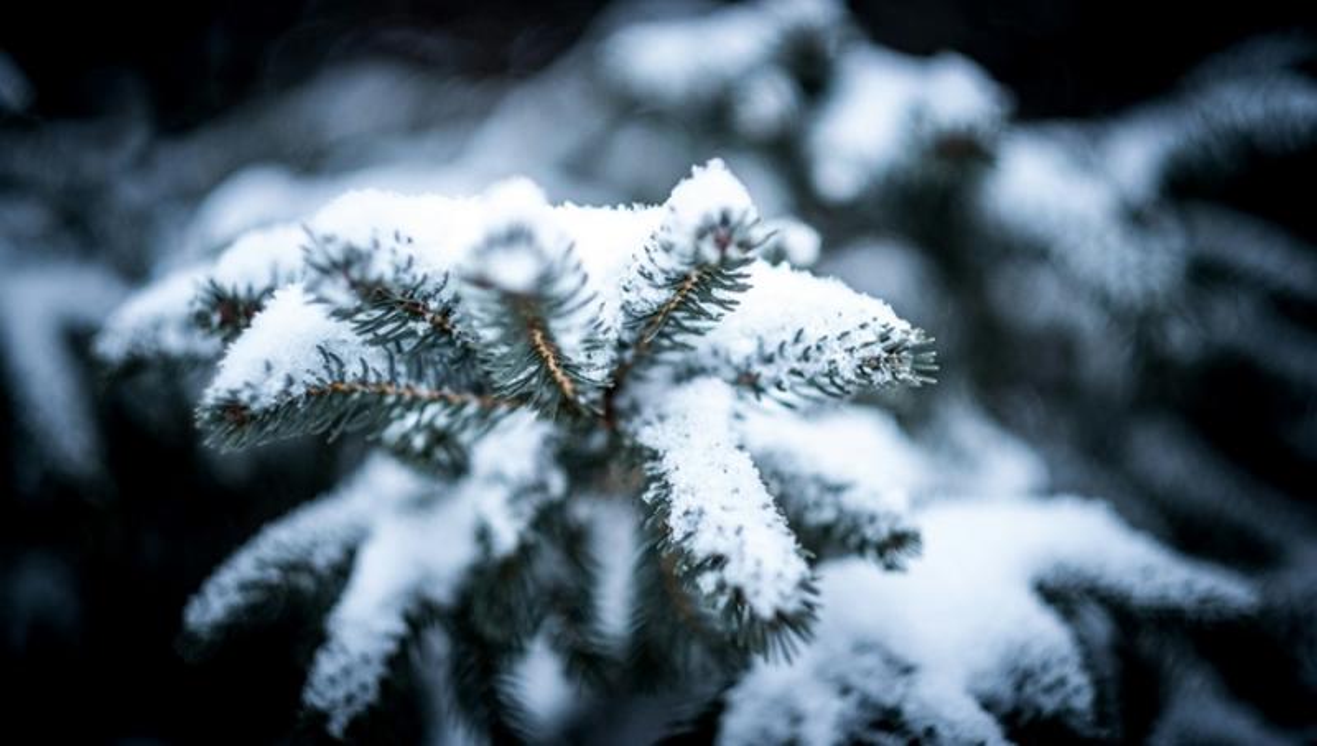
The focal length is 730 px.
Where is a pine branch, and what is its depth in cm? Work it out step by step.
Pixel: (356, 414)
Opposite edges: (198, 410), (514, 407)
Apparent size = √((514 - 198)² + (410 - 407)²) = 316 px
True size ≈ 9.5 cm
Distance = focal length × true size / apparent size = 730 × 9.5 / 316 = 21.9 cm
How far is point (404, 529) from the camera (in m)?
0.300
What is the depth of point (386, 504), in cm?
31.5
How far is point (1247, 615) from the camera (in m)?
0.281
